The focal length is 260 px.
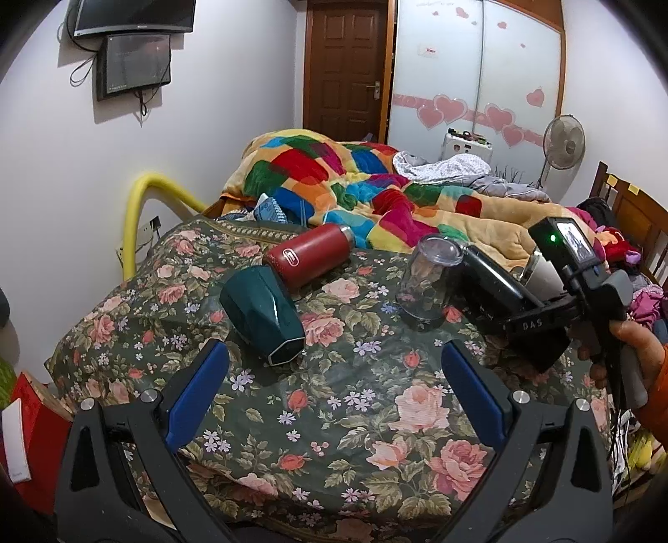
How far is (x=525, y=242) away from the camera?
53.9 centimetres

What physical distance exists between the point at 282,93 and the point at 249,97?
1.996 feet

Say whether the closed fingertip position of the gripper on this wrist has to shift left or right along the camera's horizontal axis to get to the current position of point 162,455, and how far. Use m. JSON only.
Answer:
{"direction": "left", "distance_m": 0.044}

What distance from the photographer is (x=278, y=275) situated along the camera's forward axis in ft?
0.921

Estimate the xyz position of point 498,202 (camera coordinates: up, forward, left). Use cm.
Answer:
(20.0, 63.9, -48.9)

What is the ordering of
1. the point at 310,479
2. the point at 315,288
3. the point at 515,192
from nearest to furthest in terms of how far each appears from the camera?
1. the point at 310,479
2. the point at 315,288
3. the point at 515,192

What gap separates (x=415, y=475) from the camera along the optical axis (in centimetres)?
15.5

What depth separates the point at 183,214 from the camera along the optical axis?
4.113 feet

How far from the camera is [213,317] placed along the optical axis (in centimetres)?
30.9

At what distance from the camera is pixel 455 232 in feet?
1.990

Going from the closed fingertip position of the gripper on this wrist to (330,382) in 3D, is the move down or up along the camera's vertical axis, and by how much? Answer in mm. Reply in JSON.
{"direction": "down", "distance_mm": 73}

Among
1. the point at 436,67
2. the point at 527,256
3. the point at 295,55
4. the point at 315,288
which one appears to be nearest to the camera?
the point at 315,288

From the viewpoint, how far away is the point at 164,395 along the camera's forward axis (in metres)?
0.065

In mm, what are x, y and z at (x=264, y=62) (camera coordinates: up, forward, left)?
(1694, 1536, 577)

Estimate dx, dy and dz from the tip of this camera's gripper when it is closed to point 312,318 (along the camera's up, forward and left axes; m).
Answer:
(-0.021, 0.160, 0.026)

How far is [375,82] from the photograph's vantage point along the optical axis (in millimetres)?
2014

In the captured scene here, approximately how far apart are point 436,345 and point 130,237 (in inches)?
46.71

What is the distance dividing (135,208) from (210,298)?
0.920m

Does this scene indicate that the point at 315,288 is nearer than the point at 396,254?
Yes

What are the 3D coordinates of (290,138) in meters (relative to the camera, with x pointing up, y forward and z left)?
(0.453, 0.796, 0.152)

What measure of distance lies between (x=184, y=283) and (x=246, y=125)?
1.745 m

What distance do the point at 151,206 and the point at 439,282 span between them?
1.306m

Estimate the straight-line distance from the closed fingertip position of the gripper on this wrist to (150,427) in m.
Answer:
0.098

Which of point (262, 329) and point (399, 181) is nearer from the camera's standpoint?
point (262, 329)

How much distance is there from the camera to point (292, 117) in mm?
2372

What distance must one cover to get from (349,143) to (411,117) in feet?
3.412

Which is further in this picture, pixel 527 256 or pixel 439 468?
pixel 527 256
